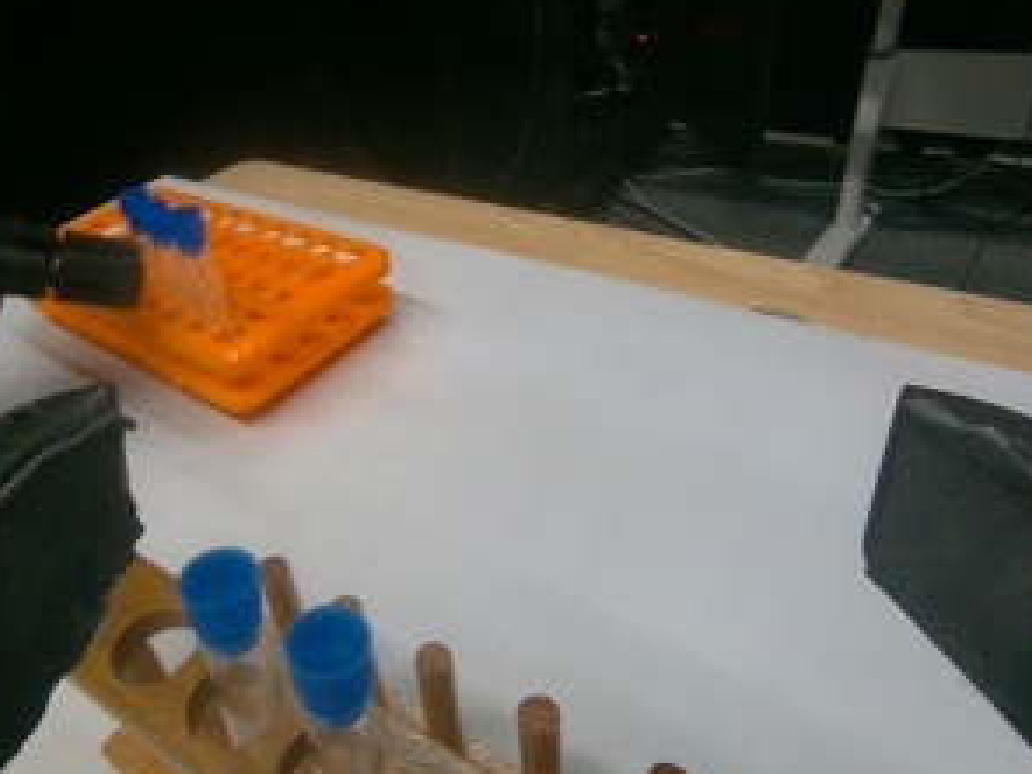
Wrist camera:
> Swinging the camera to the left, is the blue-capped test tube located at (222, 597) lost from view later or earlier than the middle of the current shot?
Later
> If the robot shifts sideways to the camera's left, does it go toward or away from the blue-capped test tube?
Toward
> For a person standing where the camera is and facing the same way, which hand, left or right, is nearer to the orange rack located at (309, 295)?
Left
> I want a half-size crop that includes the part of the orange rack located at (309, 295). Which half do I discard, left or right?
Right
